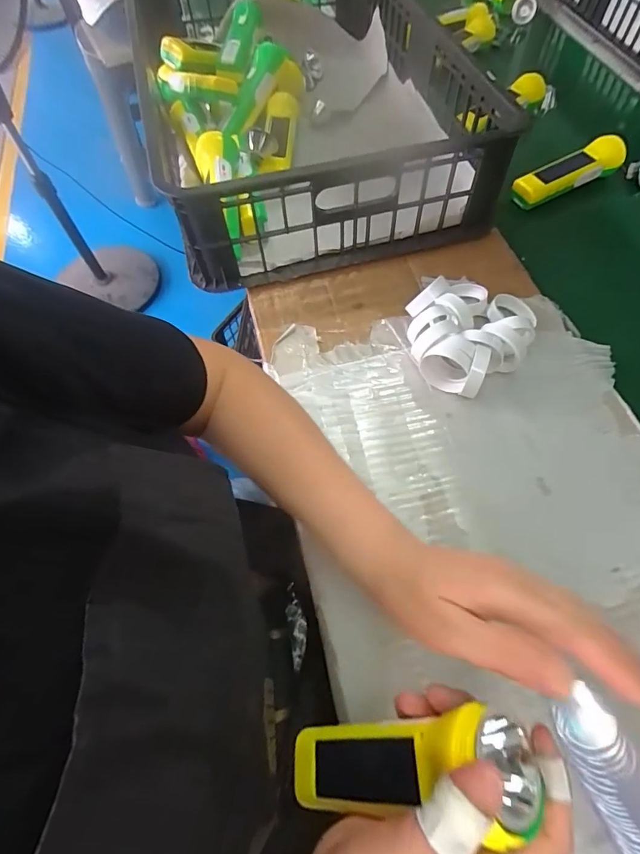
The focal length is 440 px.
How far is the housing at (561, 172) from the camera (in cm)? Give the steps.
Edges: (513, 202), (626, 144)
Actual size ~ 17.7 cm
Size in pixels = sqrt((626 - 513)**2 + (202 - 144)**2) = 127 px
Distance from the camera = focal length * actual size / size in pixels = 440 * 17.7 / 127 = 61.3 cm
